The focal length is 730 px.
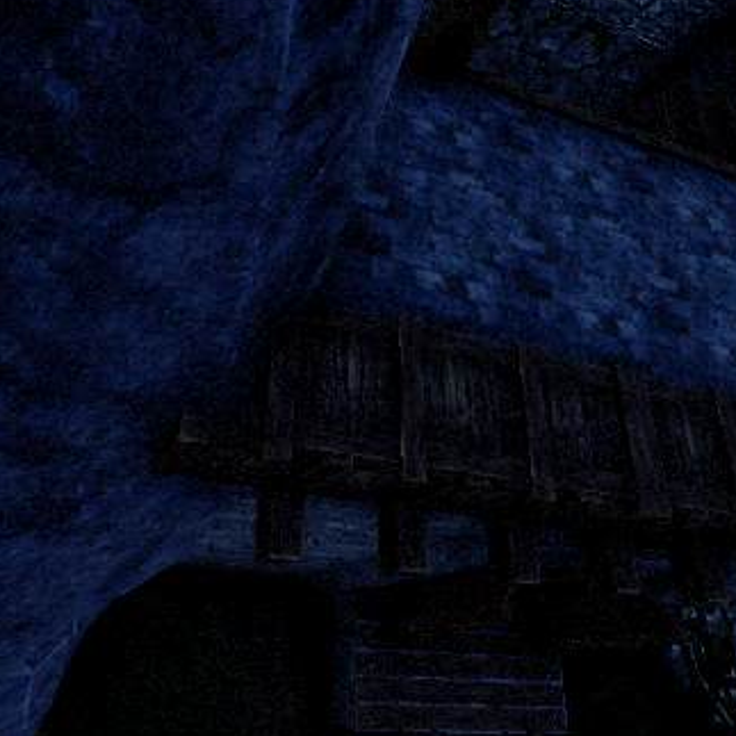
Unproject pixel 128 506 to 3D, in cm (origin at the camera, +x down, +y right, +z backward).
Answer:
(91, -164, -509)

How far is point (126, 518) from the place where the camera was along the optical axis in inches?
205

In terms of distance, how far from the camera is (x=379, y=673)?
378 inches

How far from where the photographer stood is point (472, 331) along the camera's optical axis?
5.54 m

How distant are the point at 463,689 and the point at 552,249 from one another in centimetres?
629

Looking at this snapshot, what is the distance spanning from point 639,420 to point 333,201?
3176 mm

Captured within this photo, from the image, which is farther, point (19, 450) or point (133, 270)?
point (19, 450)

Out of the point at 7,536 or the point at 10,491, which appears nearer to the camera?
the point at 10,491

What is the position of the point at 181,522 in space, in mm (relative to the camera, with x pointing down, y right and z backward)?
(1141, -1442, -5740)

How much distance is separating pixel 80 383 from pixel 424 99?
399cm

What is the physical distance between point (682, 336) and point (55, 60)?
19.0 feet

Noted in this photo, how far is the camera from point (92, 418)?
4094 millimetres

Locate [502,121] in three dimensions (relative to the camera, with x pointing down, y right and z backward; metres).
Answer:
(-2.30, 1.24, -6.58)

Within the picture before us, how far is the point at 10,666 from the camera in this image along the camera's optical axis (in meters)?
6.08

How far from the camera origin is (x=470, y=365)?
17.7 ft

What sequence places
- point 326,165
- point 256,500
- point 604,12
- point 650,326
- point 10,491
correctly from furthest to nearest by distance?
point 604,12
point 650,326
point 256,500
point 10,491
point 326,165

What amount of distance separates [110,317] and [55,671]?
16.5 feet

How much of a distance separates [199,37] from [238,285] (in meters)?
1.52

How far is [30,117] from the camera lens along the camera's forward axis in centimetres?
249

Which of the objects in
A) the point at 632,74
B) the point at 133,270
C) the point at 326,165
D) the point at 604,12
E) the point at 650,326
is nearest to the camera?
the point at 133,270

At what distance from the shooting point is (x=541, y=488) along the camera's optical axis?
523cm

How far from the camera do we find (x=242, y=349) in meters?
4.39
